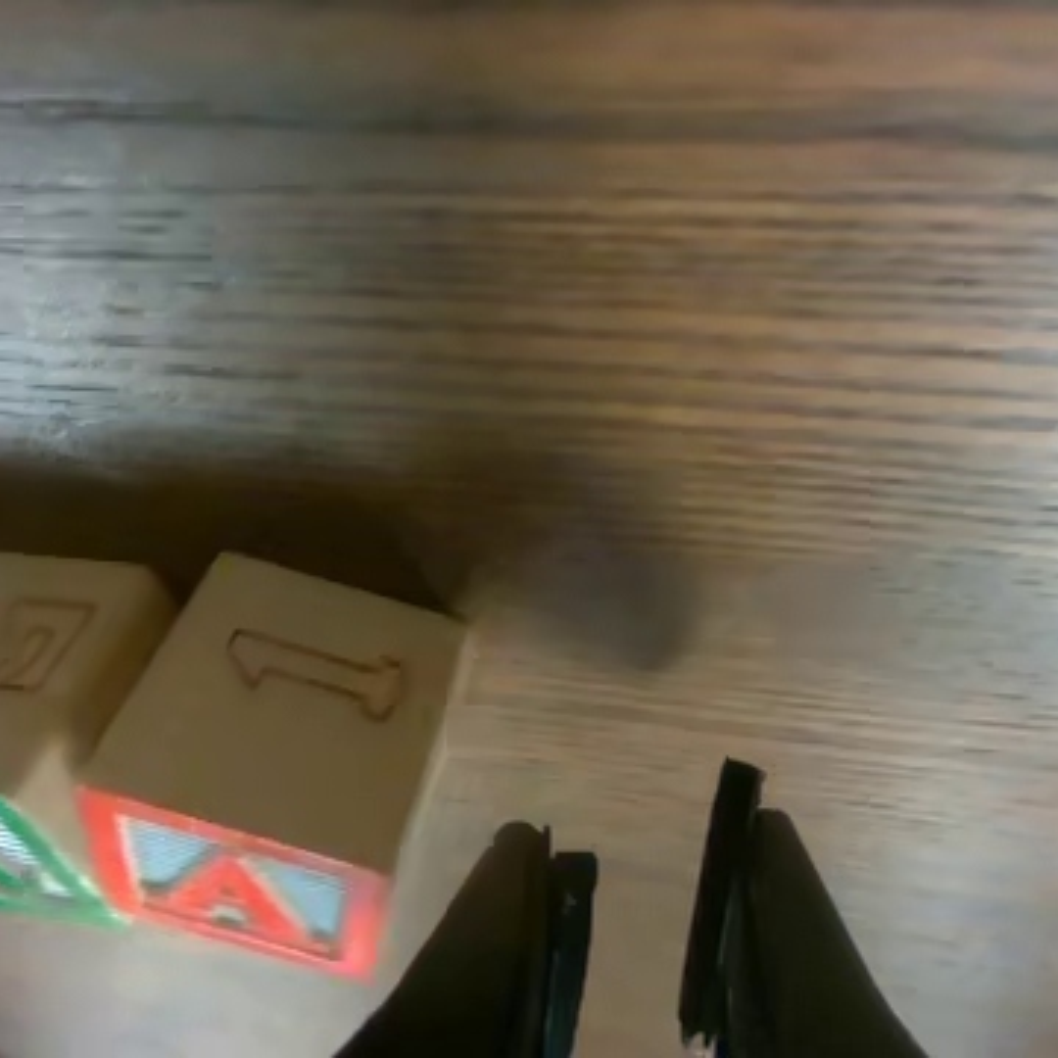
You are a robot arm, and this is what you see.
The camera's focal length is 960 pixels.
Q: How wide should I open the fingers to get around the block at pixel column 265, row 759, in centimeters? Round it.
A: From the image, the width of the block at pixel column 265, row 759 is estimated at 3 cm.
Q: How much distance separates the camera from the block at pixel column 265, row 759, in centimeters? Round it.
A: The depth at the block at pixel column 265, row 759 is 9 cm.
